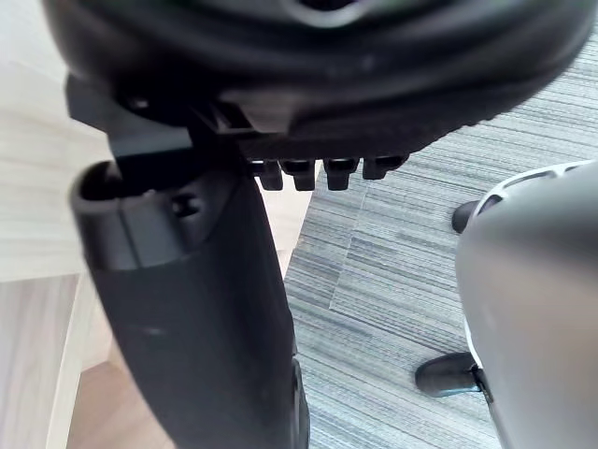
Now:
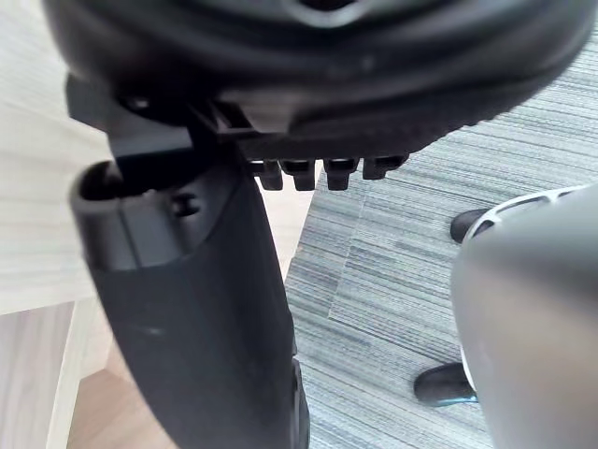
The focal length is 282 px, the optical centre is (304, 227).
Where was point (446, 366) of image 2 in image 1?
[447, 356]
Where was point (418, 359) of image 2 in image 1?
[419, 350]
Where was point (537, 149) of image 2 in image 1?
[539, 139]
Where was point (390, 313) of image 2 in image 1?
[391, 304]
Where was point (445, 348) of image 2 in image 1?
[446, 338]
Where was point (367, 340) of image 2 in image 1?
[368, 332]
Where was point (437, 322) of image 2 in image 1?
[438, 312]
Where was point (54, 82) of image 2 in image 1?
hidden
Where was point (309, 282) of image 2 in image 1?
[310, 273]
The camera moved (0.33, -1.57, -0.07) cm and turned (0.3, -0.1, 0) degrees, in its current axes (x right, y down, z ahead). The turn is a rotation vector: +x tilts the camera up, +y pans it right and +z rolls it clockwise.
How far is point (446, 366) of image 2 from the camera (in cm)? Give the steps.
Same point in image 1: (447, 356)
Lens distortion: small
Corrected for the turn = (447, 356) rotated by (-0.3, 0.1, 0) degrees = (448, 358)
Disparity in y = 358 - 366 = -8 px, too small to triangulate
Depth: about 55.1 cm
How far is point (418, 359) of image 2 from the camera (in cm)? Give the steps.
Same point in image 1: (419, 350)
Lens distortion: small
Corrected for the turn = (419, 350) rotated by (-0.3, 0.1, 0) degrees = (420, 352)
Disparity in y = 352 - 359 = -7 px, too small to triangulate
Depth: about 56.5 cm
